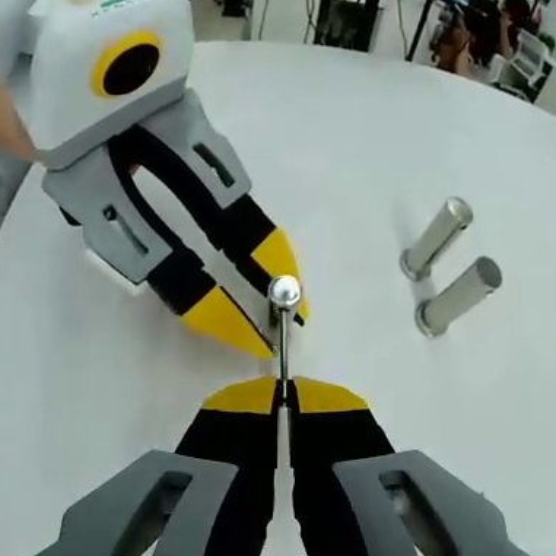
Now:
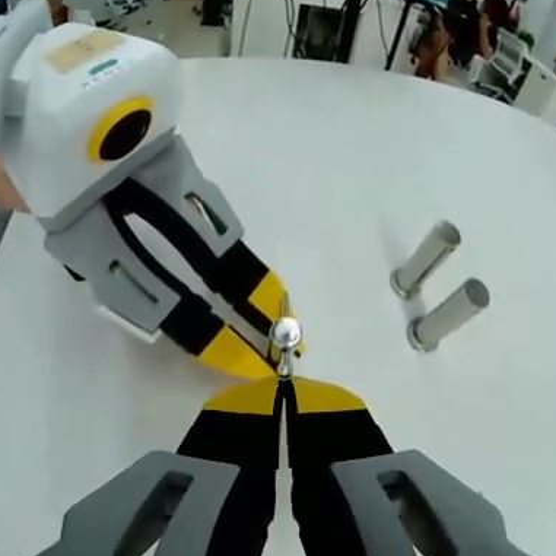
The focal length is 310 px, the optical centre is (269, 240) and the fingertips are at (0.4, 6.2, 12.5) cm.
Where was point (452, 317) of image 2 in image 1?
[462, 299]
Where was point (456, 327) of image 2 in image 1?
[465, 310]
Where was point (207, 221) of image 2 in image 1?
[215, 173]
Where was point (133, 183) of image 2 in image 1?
[141, 130]
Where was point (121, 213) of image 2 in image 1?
[128, 167]
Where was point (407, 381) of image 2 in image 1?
[413, 366]
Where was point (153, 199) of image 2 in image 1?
[160, 147]
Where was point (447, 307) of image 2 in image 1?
[457, 287]
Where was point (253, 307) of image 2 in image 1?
[255, 263]
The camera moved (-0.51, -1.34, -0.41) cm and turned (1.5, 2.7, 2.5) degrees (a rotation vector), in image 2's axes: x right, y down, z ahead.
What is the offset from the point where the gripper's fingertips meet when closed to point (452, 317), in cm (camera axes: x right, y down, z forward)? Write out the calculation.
In image 1: (462, 299)
Lens distortion: too large to triangulate
Estimated depth ≈ 15.2 cm
Right of the camera ≈ 10.6 cm
Down from the camera ≈ 4.4 cm
Offset = (right, down, depth) − fingertips = (10.6, 4.4, 15.2) − (0.4, 6.2, 12.5) = (10.2, -1.8, 2.7) cm
Between the fingers? no
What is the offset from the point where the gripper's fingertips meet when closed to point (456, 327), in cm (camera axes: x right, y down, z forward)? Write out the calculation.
In image 1: (465, 310)
Lens distortion: too large to triangulate
Estimated depth ≈ 15.6 cm
Right of the camera ≈ 11.2 cm
Down from the camera ≈ 5.2 cm
Offset = (right, down, depth) − fingertips = (11.2, 5.2, 15.6) − (0.4, 6.2, 12.5) = (10.8, -1.0, 3.1) cm
Between the fingers? no
